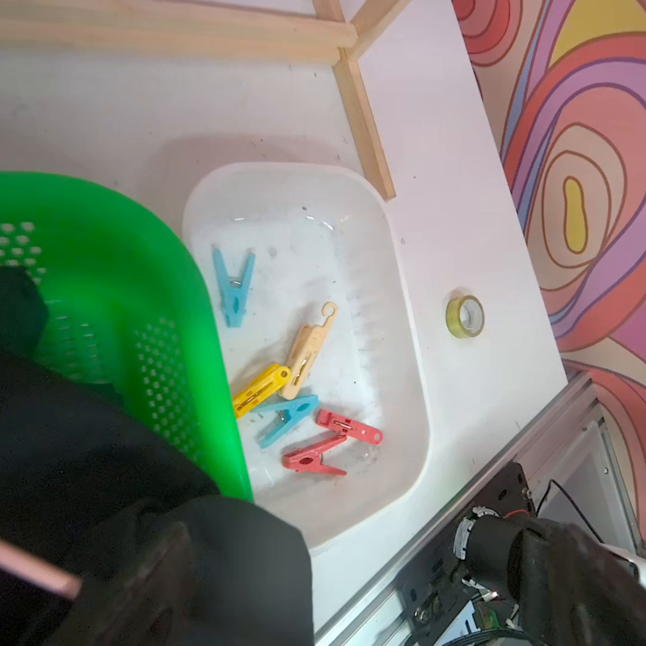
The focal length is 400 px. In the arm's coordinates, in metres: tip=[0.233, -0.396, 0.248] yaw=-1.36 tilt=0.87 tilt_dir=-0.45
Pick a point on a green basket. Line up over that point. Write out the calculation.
Green basket: at (129, 334)
Spot straight below the gripper: (201, 463)
Gap right in the picture ≈ -0.033 m
Gap up in the picture ≈ 0.069 m
Picture right, in the arm's axes = (cos(yaw), sin(yaw)) = (cos(-1.36), sin(-1.36)) = (0.209, -0.978)
Picture up, in the arm's axes = (-sin(yaw), cos(yaw)) = (0.978, 0.209)
Move = gap right * picture right + gap up * picture up = -0.033 * (0.209, -0.978) + 0.069 * (0.978, 0.209) = (0.061, 0.047) m
Goal = tip + move = (0.233, -0.396) + (0.061, 0.047) = (0.294, -0.349) m
Distance to move = sqrt(0.061^2 + 0.047^2) = 0.077 m
Lined up before moving (within 0.02 m)? 0.077 >= 0.02, so no
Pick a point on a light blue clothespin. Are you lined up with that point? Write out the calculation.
Light blue clothespin: at (233, 289)
Spot straight below the gripper: (201, 463)
Gap right in the picture ≈ 0.035 m
Gap up in the picture ≈ 0.109 m
Picture right, in the arm's axes = (cos(yaw), sin(yaw)) = (cos(-1.36), sin(-1.36)) = (0.209, -0.978)
Picture up, in the arm's axes = (-sin(yaw), cos(yaw)) = (0.978, 0.209)
Move = gap right * picture right + gap up * picture up = 0.035 * (0.209, -0.978) + 0.109 * (0.978, 0.209) = (0.114, -0.011) m
Goal = tip + move = (0.233, -0.396) + (0.114, -0.011) = (0.347, -0.407) m
Distance to move = sqrt(0.114^2 + (-0.011)^2) = 0.115 m
Lined up (within 0.02 m)? 0.115 >= 0.02, so no
